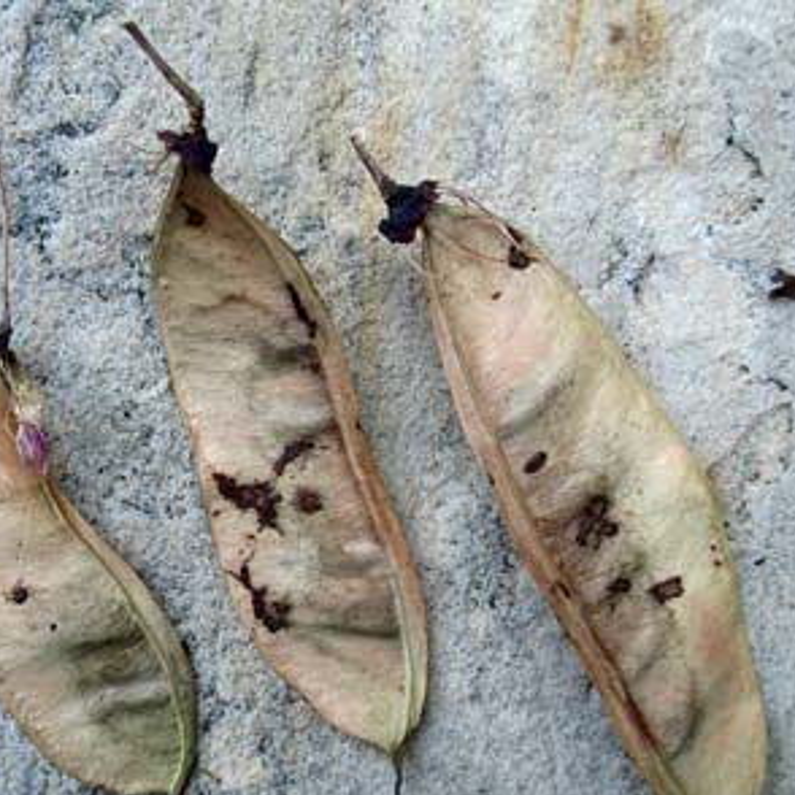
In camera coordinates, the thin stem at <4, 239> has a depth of 26 centimeters.
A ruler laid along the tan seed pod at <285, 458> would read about 7 centimeters.
